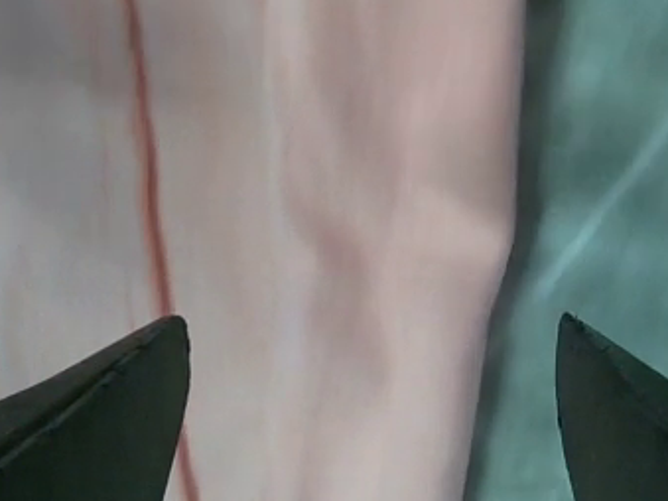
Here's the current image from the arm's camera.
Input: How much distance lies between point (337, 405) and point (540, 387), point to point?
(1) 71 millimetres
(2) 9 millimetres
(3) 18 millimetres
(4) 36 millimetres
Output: 1
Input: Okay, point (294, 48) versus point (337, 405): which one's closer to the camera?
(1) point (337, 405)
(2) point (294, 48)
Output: 2
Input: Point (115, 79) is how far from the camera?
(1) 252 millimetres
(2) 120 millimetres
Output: 1
